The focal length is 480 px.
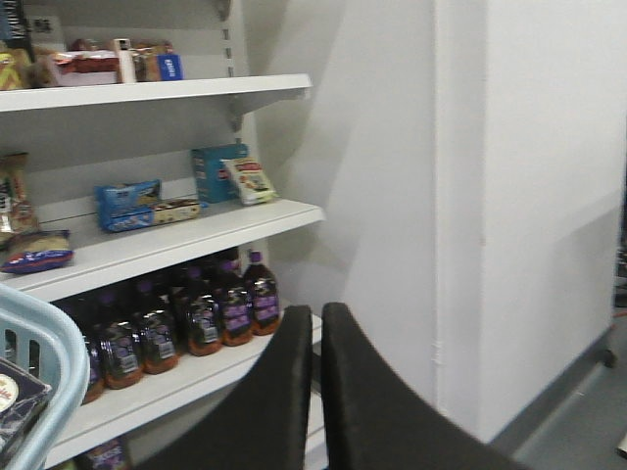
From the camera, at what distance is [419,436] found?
0.216ft

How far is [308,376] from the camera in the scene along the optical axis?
3.43 inches

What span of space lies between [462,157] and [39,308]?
3.011 feet

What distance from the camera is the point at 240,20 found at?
1.316 m

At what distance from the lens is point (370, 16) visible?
1124 mm

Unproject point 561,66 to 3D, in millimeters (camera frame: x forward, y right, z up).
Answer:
(1145, 589, 360)

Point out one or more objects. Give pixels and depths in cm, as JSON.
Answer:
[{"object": "bottles", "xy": [212, 313], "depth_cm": 111.7}]

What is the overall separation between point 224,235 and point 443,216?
1.638 ft

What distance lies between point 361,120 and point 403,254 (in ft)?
1.169

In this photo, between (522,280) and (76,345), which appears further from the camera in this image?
(522,280)

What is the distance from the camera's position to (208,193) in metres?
1.259

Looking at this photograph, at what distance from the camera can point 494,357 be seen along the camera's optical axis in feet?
3.919

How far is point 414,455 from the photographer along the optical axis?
0.061 m

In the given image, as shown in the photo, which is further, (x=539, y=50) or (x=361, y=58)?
(x=361, y=58)

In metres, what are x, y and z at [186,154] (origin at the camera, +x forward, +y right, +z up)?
(1.276, -0.325, 0.171)

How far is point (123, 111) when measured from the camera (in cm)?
113.2

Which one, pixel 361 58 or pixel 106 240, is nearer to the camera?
pixel 106 240

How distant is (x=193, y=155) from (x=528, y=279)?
3.019ft
